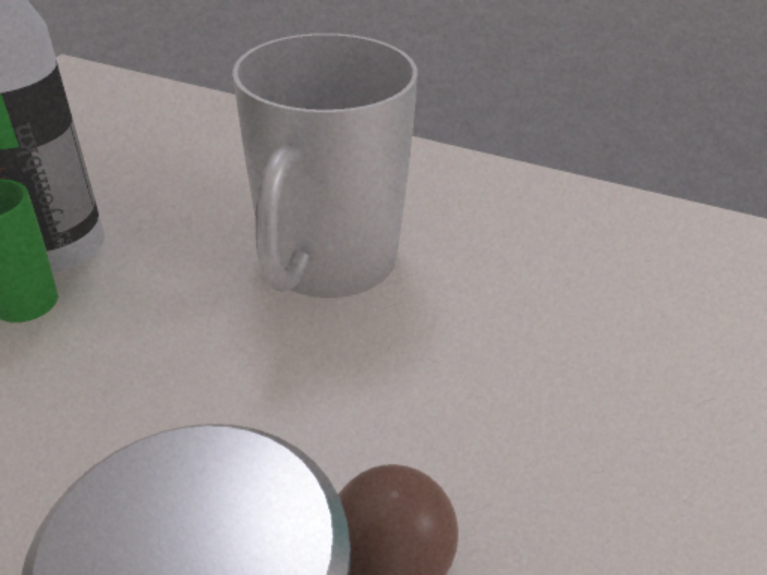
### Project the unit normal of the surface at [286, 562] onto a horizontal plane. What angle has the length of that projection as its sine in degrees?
0°

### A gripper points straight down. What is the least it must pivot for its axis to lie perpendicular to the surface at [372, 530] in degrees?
35°

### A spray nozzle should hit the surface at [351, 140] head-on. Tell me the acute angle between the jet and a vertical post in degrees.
89°

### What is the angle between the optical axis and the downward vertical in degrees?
49°

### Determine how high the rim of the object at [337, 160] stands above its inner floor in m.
0.106 m

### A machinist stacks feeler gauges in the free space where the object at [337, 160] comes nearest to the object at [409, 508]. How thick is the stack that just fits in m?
0.106 m

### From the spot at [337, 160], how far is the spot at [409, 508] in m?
0.163 m

